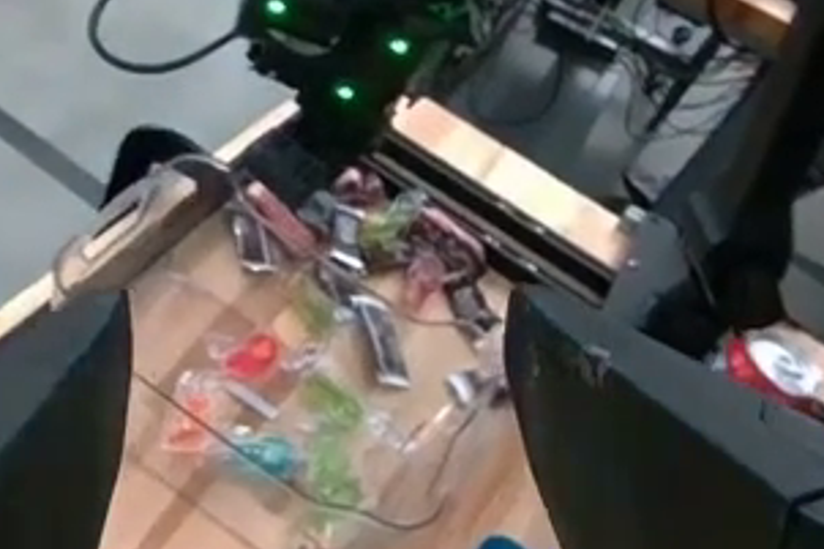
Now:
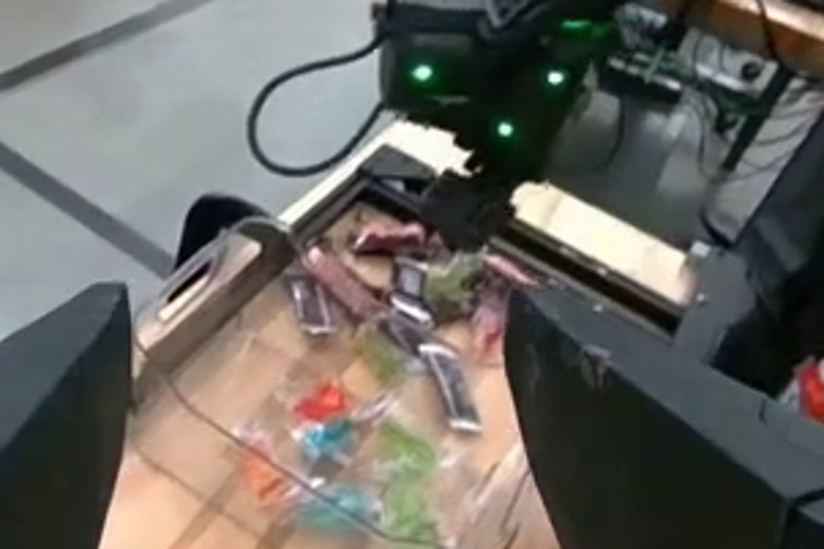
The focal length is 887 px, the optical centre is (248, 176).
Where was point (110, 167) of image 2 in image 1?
[40, 86]
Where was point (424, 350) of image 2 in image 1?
[355, 301]
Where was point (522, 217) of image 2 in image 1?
[461, 168]
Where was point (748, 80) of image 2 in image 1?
[678, 44]
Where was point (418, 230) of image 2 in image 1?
[356, 177]
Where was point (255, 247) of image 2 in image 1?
[189, 184]
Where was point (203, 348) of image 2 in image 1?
[128, 288]
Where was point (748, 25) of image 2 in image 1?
out of view
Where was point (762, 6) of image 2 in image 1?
out of view
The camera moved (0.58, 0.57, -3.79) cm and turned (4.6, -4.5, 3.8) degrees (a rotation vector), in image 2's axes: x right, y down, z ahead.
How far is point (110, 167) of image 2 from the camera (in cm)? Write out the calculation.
Match in image 1: (40, 86)
Lens distortion: small
With the camera's turn undone = (40, 86) rotated by (-4.6, 4.5, -3.8) degrees = (110, 170)
Disparity in y = 170 - 167 = 3 px, too small to triangulate
Depth ~ 226.9 cm
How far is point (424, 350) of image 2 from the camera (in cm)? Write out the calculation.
Match in image 1: (355, 301)
Lens distortion: small
With the camera's turn undone = (355, 301) rotated by (-4.6, 4.5, -3.8) degrees = (439, 367)
Disparity in y = 367 - 350 = 17 px
Pixels from centre = 367 - 176 = 191 px
Depth = (focal length * move down - pixels from centre * move ahead) / disparity = (887 * 0.57 - 191 * (-3.79)) / 17 = (505.59 - (-723.89)) / 17 = 1229.48 / 17 = 72.3 cm
